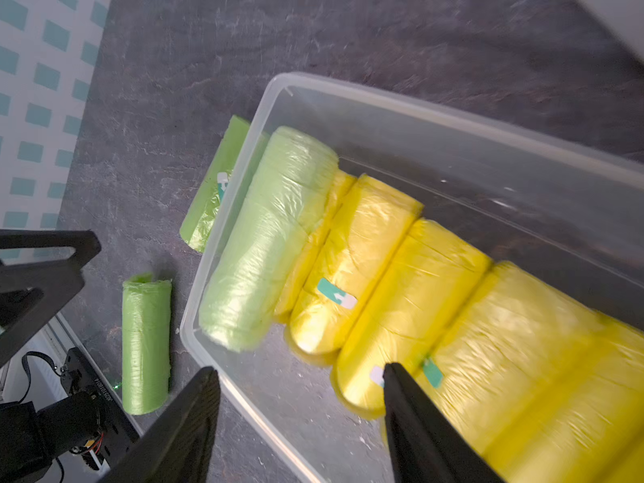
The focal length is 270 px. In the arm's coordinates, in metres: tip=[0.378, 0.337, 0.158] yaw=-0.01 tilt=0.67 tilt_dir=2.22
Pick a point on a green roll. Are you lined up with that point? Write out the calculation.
Green roll: pixel (144, 294)
Spot straight below the gripper: (366, 318)
Gap right in the picture ≈ -0.254 m
Gap up in the picture ≈ -0.005 m (as if seen from straight overhead; perspective puts the point's pixel above the landing spot)
Picture right, in the arm's axes = (cos(yaw), sin(yaw)) = (cos(-0.01), sin(-0.01)) = (1.000, -0.010)
Picture up, in the arm's axes = (-sin(yaw), cos(yaw)) = (0.010, 1.000)
Move = gap right × picture right + gap up × picture up = -0.254 × (1.000, -0.010) + (-0.005) × (0.010, 1.000) = (-0.254, -0.002) m
New position = tip + move = (0.378, 0.337) + (-0.254, -0.002) = (0.124, 0.335) m
Length of the move = √((-0.254)² + (-0.002)²) = 0.254 m
Lined up (within 0.02 m)? 0.254 ≥ 0.02, so no
